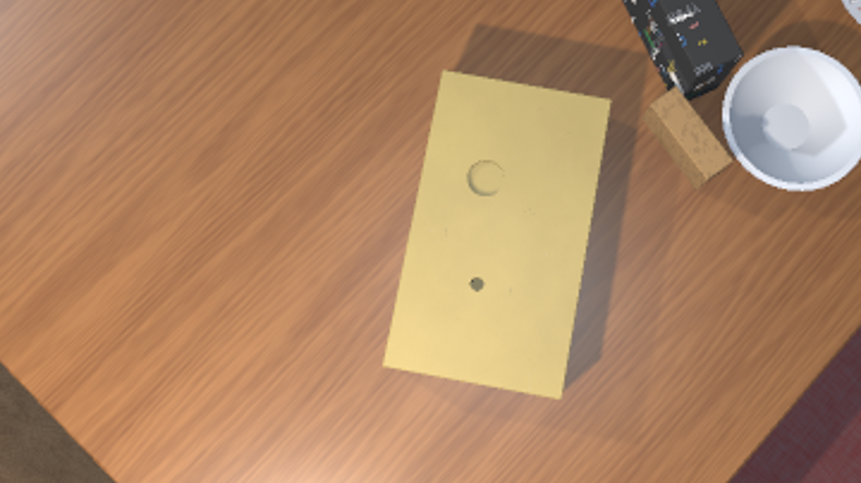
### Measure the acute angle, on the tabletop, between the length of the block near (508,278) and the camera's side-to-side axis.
roughly 79°

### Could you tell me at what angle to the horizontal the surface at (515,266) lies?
roughly 0°

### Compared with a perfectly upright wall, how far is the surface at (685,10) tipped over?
roughly 90°

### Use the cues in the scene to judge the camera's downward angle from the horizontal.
roughly 82°

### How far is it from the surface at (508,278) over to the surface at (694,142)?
roughly 15cm

